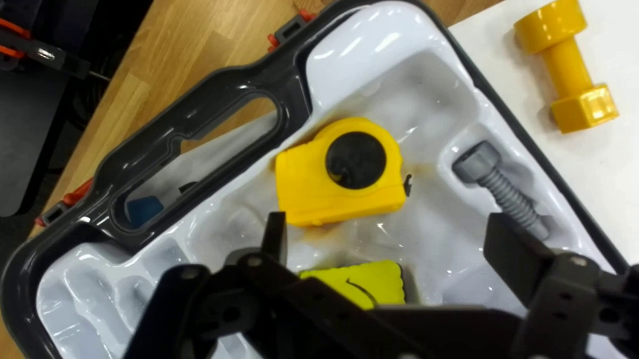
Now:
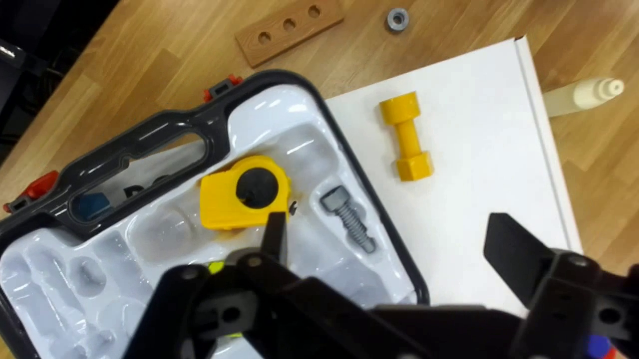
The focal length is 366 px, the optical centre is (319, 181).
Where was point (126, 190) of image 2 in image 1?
[181, 189]
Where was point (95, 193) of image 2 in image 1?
[145, 196]
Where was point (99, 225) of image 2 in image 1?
[150, 234]
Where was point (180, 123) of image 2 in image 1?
[241, 86]
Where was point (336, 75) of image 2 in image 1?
hidden
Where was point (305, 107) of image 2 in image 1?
[417, 28]
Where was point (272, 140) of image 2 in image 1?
[371, 86]
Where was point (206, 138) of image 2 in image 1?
[278, 97]
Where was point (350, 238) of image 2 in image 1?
hidden
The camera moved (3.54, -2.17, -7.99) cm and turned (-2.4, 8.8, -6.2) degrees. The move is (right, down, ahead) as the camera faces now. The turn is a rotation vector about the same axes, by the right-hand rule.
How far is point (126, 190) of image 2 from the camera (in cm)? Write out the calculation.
Match in image 1: (181, 189)
Lens distortion: small
Without the rotation = (181, 189) rotated by (2.4, -8.8, 6.2) degrees = (113, 154)
Disparity in y = 154 - 190 = -36 px
Pixels from centre = 154 - 181 = -27 px
Depth = (focal length * move down - pixels from centre * move ahead) / disparity = (366 * (-2.17) - (-27) * (-7.99)) / (-36) = (-794.22 - 215.73) / (-36) = -1009.95 / (-36) = 28.1 cm
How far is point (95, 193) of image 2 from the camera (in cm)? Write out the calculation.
Match in image 1: (145, 196)
Lens distortion: small
Without the rotation = (145, 196) rotated by (2.4, -8.8, 6.2) degrees = (70, 157)
Disparity in y = 157 - 193 = -36 px
Pixels from centre = 157 - 181 = -24 px
Depth = (focal length * move down - pixels from centre * move ahead) / disparity = (366 * (-2.17) - (-24) * (-7.99)) / (-36) = (-794.22 - 191.76) / (-36) = -985.98 / (-36) = 27.4 cm
